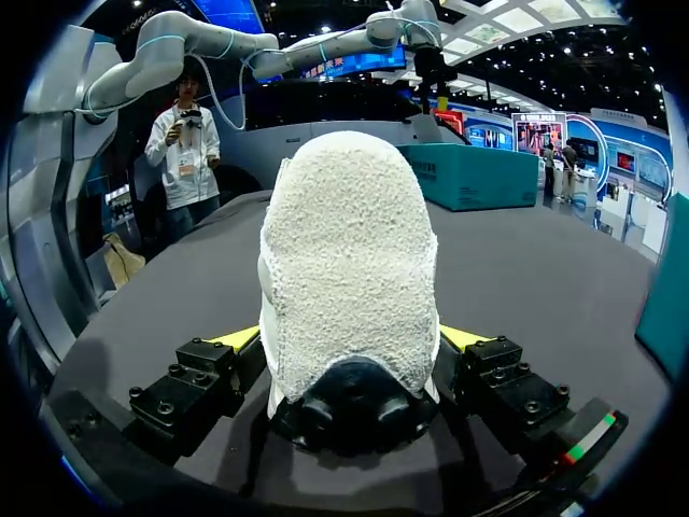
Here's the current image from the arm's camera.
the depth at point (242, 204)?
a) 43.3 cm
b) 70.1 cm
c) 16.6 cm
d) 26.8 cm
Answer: b
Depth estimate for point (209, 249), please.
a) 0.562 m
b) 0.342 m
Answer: b
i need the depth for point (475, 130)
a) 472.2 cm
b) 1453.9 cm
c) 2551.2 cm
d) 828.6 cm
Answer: a
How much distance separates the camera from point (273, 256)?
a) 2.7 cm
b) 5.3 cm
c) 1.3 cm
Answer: b
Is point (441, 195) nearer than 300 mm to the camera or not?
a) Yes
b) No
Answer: b
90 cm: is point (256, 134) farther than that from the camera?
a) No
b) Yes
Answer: b
